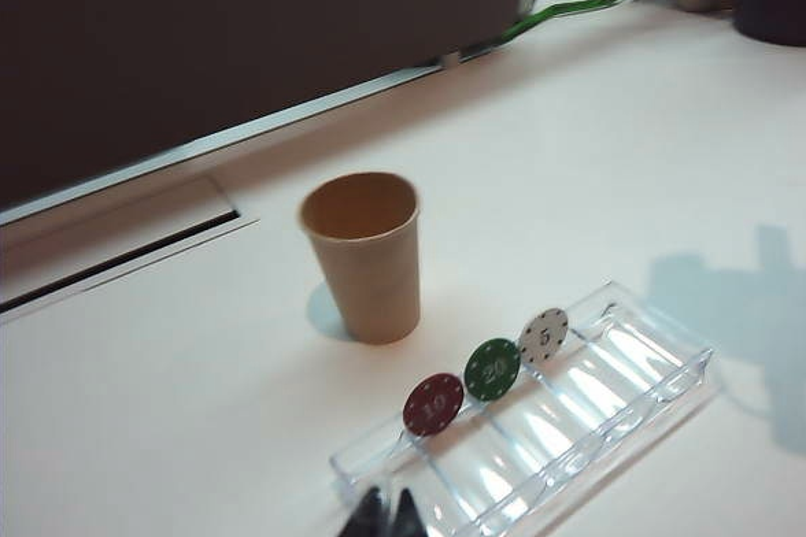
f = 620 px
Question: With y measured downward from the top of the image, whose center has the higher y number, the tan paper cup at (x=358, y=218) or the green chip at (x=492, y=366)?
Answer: the green chip

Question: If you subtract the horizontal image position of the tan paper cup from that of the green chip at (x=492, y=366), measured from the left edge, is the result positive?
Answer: yes

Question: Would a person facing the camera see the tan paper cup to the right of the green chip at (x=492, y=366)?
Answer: yes

